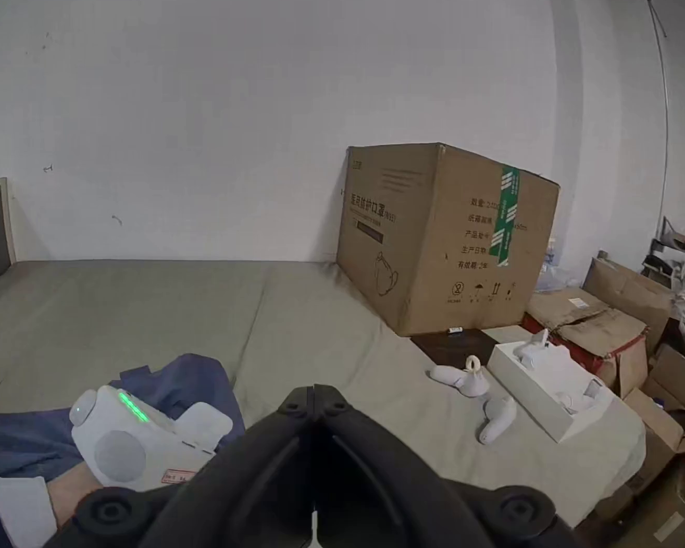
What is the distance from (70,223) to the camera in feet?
2.77

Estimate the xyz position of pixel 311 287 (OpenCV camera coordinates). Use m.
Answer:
(-0.106, 0.045, 1.002)

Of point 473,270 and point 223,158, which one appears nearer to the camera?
point 473,270

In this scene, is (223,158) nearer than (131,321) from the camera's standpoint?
No

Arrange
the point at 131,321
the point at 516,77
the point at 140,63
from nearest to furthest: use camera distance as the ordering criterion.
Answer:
the point at 131,321
the point at 140,63
the point at 516,77

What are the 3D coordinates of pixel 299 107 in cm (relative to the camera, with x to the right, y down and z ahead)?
(-15.6, -64.7, 102.5)

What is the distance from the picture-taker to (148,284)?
816 mm

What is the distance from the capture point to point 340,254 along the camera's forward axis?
4.063ft

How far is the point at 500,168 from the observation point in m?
0.69

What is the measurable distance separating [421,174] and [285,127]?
0.62 m

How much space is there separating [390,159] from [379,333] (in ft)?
1.65

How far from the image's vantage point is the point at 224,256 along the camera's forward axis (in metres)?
1.14

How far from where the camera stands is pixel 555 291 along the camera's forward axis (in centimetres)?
110.9

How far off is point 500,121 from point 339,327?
1.43 meters

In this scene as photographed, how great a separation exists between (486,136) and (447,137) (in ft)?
0.90

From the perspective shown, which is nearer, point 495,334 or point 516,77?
point 495,334

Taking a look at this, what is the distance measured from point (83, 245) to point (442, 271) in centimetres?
132.9

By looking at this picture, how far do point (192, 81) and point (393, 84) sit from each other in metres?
0.82

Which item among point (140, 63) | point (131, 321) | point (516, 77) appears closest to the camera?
point (131, 321)

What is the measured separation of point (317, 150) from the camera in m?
1.11

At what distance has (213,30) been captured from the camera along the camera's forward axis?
790mm

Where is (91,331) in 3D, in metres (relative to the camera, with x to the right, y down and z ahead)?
(-0.592, 0.142, 0.527)

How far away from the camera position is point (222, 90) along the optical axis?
0.90m
